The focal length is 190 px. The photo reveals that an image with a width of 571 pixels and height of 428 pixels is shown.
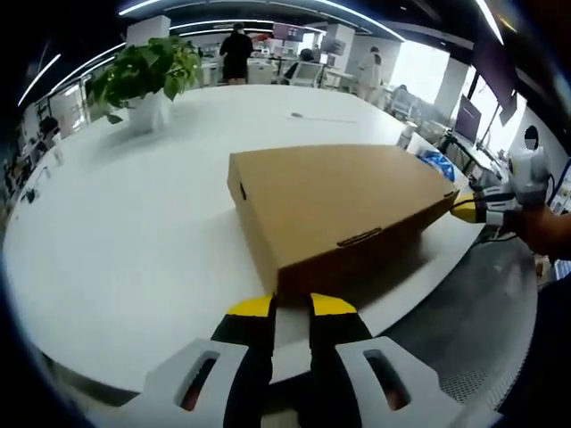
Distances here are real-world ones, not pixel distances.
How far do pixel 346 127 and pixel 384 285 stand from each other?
0.526 m

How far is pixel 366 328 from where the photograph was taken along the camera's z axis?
0.225ft

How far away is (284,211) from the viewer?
135mm

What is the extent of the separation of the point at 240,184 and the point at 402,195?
0.159m

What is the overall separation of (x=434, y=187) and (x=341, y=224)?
0.555 ft

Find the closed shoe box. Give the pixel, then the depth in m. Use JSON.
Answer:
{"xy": [335, 209], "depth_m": 0.141}

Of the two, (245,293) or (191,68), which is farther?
(191,68)

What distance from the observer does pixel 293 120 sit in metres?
0.528

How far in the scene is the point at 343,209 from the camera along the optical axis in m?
0.142

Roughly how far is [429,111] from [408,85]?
120.7 centimetres

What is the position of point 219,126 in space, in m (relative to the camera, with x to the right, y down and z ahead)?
(-0.199, -0.235, 0.450)

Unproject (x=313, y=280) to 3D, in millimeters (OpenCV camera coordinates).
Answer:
(15, 48, 127)

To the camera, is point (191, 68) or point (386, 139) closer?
point (191, 68)

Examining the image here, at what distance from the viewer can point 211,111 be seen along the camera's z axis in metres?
0.534

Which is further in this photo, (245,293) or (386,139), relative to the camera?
(386,139)

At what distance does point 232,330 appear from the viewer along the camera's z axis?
2.75 inches

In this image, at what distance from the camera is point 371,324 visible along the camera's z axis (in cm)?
17.8

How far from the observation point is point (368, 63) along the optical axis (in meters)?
2.565
